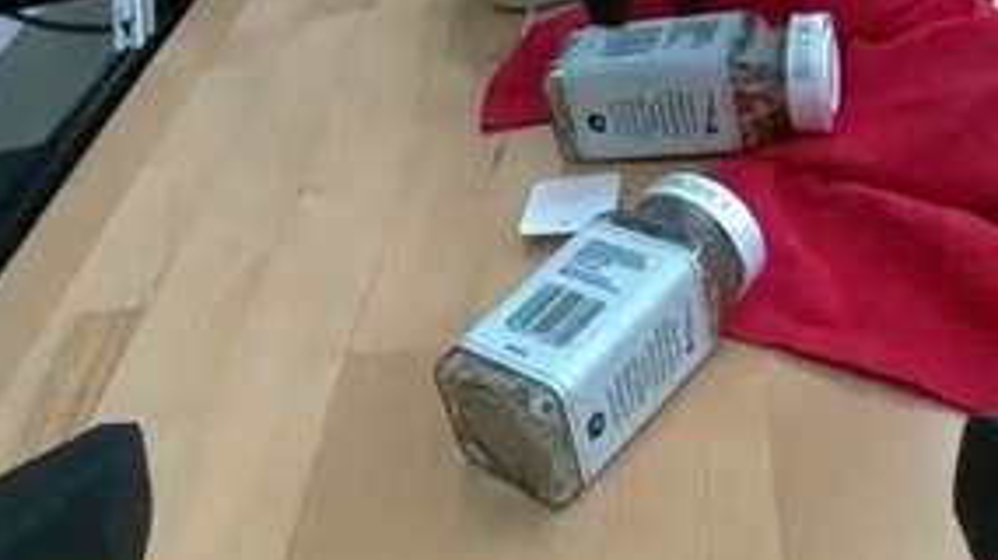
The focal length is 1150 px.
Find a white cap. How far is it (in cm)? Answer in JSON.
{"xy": [807, 57], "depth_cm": 41.1}
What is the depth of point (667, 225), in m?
0.346
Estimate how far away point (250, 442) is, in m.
0.381
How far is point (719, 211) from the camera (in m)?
0.347
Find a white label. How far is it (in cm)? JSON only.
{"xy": [597, 327], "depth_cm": 31.7}
